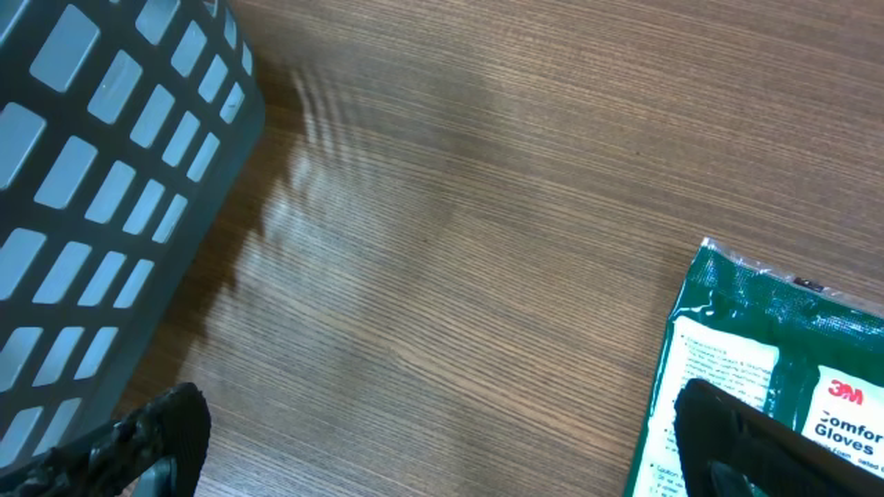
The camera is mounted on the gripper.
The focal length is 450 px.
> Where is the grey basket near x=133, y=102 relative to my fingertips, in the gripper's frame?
Move the gripper 12.6 cm left, 4.6 cm up and 11.8 cm forward.
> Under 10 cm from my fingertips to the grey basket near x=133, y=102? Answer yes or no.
no
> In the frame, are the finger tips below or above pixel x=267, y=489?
The finger tips appear above pixel x=267, y=489 in the frame.
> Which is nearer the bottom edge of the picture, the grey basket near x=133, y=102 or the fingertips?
The fingertips are closer to the bottom edge than the grey basket near x=133, y=102.
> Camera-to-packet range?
The camera is 23.4 cm from the packet.
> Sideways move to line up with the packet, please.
Looks like 17.3 cm right.
